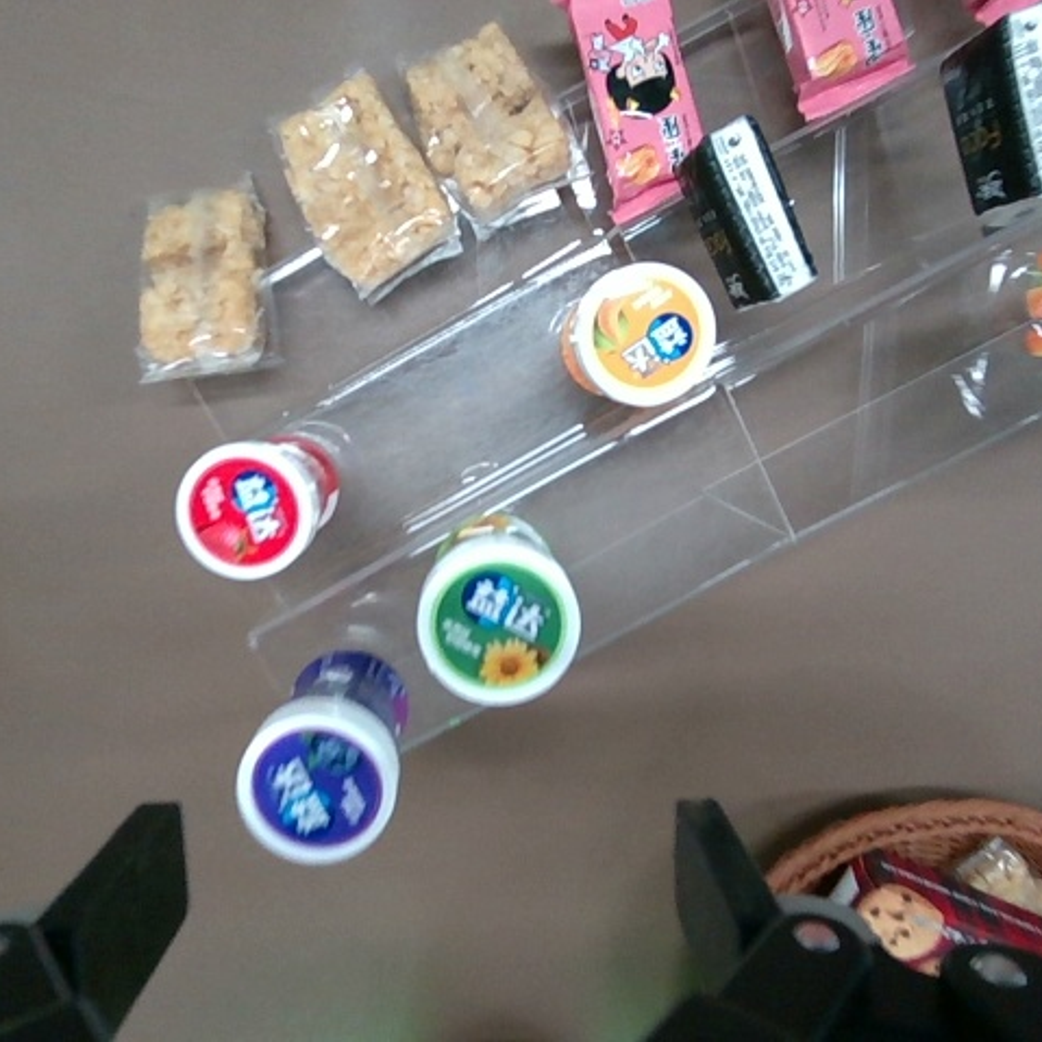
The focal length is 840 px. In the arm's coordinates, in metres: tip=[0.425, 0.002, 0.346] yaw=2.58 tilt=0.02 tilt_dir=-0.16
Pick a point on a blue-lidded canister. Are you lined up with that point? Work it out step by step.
Blue-lidded canister: pixel (318, 782)
Where the gripper would land: (470, 630)
Offset right in the image: about -0.052 m
Offset up in the image: about -0.052 m
Image right, in the arm's axes = (cos(yaw), sin(yaw)) = (cos(2.58), sin(2.58)) = (-0.846, 0.533)
Image up, in the arm's axes = (-sin(yaw), cos(yaw)) = (-0.533, -0.846)
Move = offset right * image right + offset up * image up = -0.052 * (-0.846, 0.533) + (-0.052) * (-0.533, -0.846) = (0.072, 0.016) m
Target = tip + move = (0.425, 0.002) + (0.072, 0.016) = (0.497, 0.018) m
Length of the move = sqrt(0.072^2 + 0.016^2) = 0.074 m
Lined up (within 0.02 m)? 0.074 >= 0.02, so no
